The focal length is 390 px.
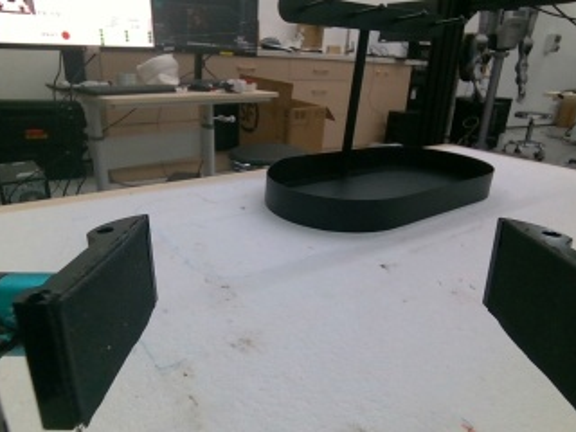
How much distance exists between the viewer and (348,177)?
49.0cm

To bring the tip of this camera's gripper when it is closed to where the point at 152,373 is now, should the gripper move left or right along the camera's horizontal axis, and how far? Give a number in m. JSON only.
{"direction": "left", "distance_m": 0.069}

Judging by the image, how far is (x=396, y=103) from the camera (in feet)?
11.034

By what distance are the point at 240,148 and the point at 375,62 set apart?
2.011 metres

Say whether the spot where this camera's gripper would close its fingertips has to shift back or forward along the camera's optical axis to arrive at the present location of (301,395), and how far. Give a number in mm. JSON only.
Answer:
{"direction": "forward", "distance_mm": 55}

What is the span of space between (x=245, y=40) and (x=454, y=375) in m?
1.909

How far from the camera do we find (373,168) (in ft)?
1.727

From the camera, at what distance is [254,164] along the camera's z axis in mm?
1327

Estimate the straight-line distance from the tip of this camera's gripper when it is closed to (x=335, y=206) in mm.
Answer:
216

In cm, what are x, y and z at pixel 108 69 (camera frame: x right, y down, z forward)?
(-100.9, -82.6, 217.1)

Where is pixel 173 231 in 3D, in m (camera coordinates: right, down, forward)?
(-0.094, 0.013, 0.319)

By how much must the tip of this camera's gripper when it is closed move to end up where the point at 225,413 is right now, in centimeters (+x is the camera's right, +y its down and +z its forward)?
(-3.3, 7.3, 4.4)

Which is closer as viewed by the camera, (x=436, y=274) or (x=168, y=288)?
(x=168, y=288)

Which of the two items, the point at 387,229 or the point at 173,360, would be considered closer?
the point at 173,360

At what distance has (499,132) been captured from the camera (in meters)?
3.788

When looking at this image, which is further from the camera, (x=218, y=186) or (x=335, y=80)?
(x=335, y=80)

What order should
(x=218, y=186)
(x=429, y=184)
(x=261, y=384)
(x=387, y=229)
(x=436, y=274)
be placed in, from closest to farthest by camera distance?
1. (x=261, y=384)
2. (x=436, y=274)
3. (x=387, y=229)
4. (x=218, y=186)
5. (x=429, y=184)

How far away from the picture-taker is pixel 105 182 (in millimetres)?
1700

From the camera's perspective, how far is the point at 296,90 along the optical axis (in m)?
2.698

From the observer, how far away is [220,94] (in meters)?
1.526

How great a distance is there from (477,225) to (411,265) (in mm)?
120

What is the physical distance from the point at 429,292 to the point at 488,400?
87 mm

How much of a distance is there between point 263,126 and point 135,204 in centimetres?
204.8

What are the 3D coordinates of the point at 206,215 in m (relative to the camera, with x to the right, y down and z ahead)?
(-0.075, -0.001, 0.355)

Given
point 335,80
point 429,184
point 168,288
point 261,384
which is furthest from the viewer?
point 335,80

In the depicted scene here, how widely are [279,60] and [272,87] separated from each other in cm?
44.0

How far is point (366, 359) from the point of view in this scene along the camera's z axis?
19.2cm
